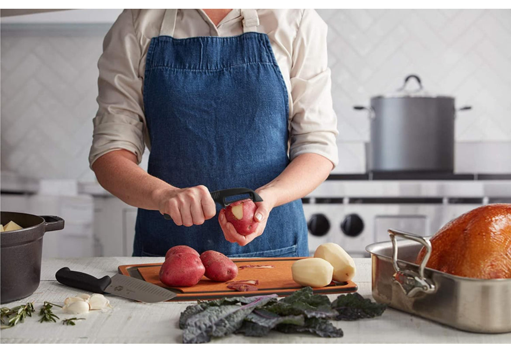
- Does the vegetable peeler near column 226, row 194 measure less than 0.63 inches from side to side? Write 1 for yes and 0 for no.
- 0
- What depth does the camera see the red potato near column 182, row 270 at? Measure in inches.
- about 61.6 inches
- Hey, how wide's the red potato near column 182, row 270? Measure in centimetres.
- about 8.3 centimetres
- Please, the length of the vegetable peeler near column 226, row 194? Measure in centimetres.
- about 18.1 centimetres
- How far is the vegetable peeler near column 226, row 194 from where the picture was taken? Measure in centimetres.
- about 160.0 centimetres
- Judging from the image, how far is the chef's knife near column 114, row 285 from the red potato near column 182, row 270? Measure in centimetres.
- about 12.8 centimetres
